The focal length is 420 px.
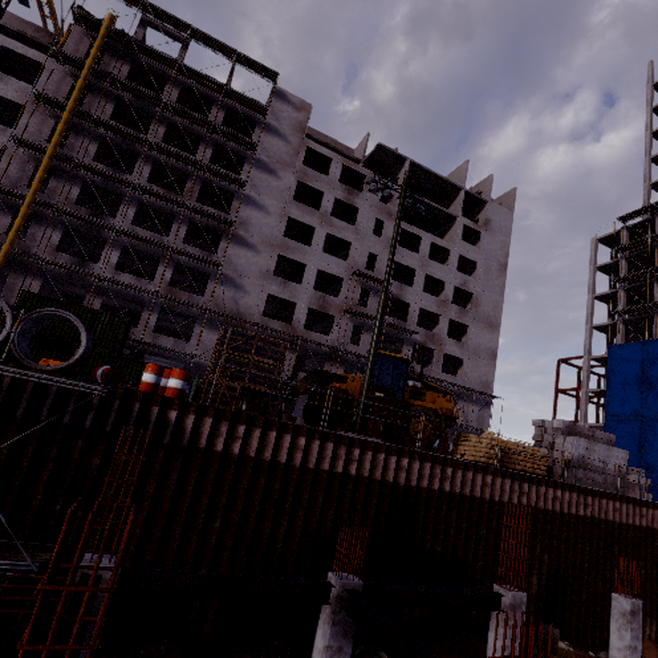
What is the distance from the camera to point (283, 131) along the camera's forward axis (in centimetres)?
4277

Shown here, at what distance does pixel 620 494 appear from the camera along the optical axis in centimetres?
1930

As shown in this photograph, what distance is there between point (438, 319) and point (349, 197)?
16.4 m

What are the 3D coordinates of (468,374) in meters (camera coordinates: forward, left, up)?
(46.29, -15.76, -5.16)

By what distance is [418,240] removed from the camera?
4900 centimetres

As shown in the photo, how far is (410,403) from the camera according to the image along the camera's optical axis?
1906 centimetres

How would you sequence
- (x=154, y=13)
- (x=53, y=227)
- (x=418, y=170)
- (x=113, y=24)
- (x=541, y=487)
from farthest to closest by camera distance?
(x=418, y=170)
(x=154, y=13)
(x=113, y=24)
(x=53, y=227)
(x=541, y=487)

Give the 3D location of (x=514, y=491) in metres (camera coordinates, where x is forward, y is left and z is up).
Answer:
(16.67, -7.62, -6.68)

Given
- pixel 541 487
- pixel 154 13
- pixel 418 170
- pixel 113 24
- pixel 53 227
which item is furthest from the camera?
pixel 418 170

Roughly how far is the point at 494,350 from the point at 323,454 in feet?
129

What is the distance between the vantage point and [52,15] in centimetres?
6127

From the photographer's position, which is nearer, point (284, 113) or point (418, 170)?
point (284, 113)

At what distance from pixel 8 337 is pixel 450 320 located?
4302 centimetres

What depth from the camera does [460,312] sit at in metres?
47.3

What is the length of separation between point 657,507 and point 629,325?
33986 millimetres

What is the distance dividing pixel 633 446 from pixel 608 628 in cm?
2768

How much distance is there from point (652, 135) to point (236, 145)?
5414cm

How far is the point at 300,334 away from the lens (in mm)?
39758

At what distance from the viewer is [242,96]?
132ft

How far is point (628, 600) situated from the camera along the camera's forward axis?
1217cm

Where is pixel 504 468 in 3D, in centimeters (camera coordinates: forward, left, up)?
(1696, -734, -583)

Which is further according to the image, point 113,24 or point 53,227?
point 113,24

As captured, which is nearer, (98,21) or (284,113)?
(98,21)
